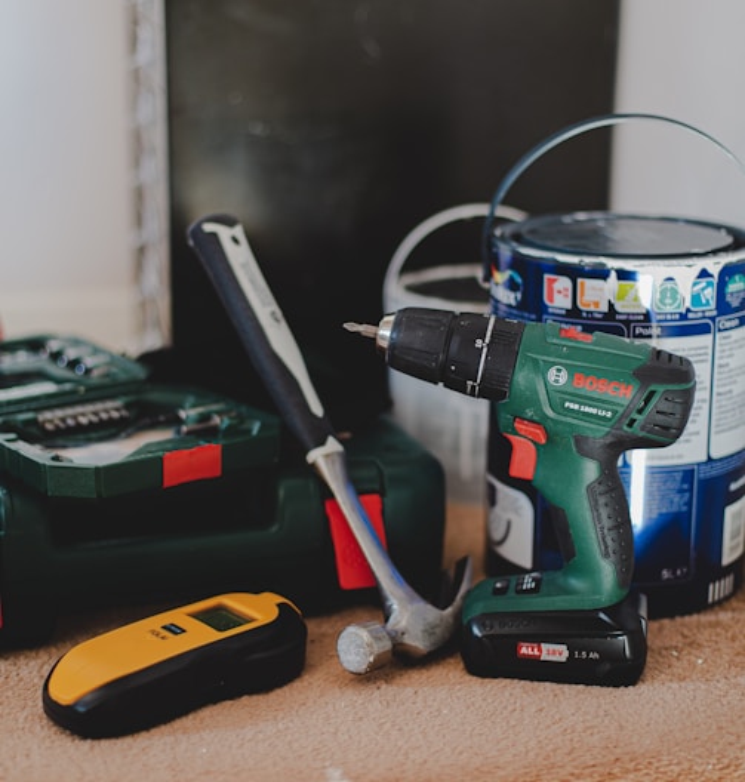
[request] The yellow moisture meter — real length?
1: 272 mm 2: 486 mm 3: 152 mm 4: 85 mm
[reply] 3
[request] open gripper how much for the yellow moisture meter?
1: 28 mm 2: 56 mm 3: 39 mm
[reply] 2
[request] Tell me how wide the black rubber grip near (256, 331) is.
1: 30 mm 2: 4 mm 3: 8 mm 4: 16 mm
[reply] 1
